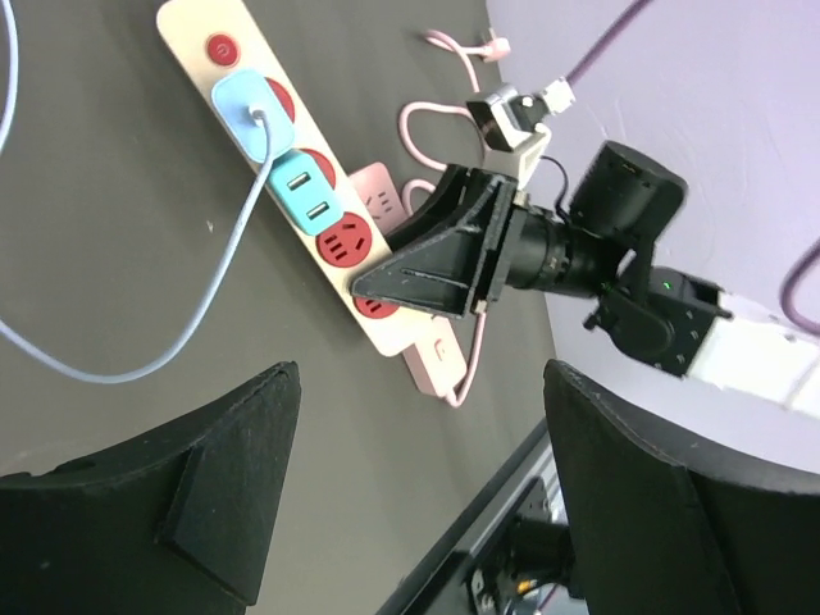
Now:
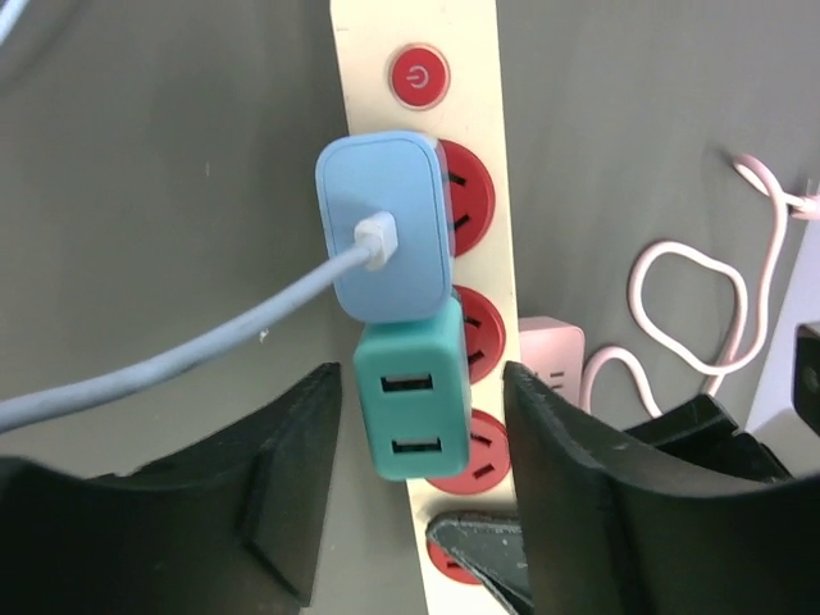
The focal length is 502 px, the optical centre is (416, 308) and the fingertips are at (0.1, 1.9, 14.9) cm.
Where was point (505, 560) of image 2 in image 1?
[395, 283]
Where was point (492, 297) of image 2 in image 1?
[320, 150]
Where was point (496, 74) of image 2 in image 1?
[260, 36]
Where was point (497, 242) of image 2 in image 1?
[307, 122]
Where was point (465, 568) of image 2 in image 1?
[380, 301]
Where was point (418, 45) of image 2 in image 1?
[215, 34]
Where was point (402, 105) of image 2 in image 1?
[222, 67]
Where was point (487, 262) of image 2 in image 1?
[308, 132]
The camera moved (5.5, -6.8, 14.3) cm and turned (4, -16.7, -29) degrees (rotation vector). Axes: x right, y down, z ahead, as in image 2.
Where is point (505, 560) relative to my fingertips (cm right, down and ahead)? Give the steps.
In image 1: (395, 283)
Lens distortion: small
With the camera's turn undone = (395, 283) rotated by (-4, 16.7, 29) degrees = (544, 347)
Disparity in y = 347 − 560 = -213 px
Pixels from centre = 347 − 308 = 39 px
Depth = (focal length × move down − pixels from centre × move ahead) / disparity = (502 × (-6.8) − 39 × 14.3) / (-213) = (-3413.6 − 557.7) / (-213) = -3971.3 / (-213) = 18.6 cm
Right of the camera = (x − centre x) × depth / focal length = (505 − 416) × 18.6 / 502 = 3.3 cm
Down from the camera = (y − centre y) × depth / focal length = (560 − 308) × 18.6 / 502 = 9.3 cm
From the fingertips = (right, down, depth) − fingertips = (3.3, 9.3, 18.6) − (0.1, 1.9, 14.9) = (3.2, 7.4, 3.7) cm
Between the fingers? no
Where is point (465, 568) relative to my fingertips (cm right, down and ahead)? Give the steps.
In image 1: (380, 301)
Lens distortion: small
With the camera's turn undone = (380, 301) rotated by (-4, 16.7, 29) degrees = (521, 355)
Disparity in y = 355 − 568 = -213 px
Pixels from centre = 355 − 308 = 47 px
Depth = (focal length × move down − pixels from centre × move ahead) / disparity = (502 × (-6.8) − 47 × 14.3) / (-213) = (-3413.6 − 672.1) / (-213) = -4085.7 / (-213) = 19.2 cm
Right of the camera = (x − centre x) × depth / focal length = (465 − 416) × 19.2 / 502 = 1.9 cm
Down from the camera = (y − centre y) × depth / focal length = (568 − 308) × 19.2 / 502 = 9.9 cm
From the fingertips = (right, down, depth) − fingertips = (1.9, 9.9, 19.2) − (0.1, 1.9, 14.9) = (1.8, 8.0, 4.3) cm
Between the fingers? no
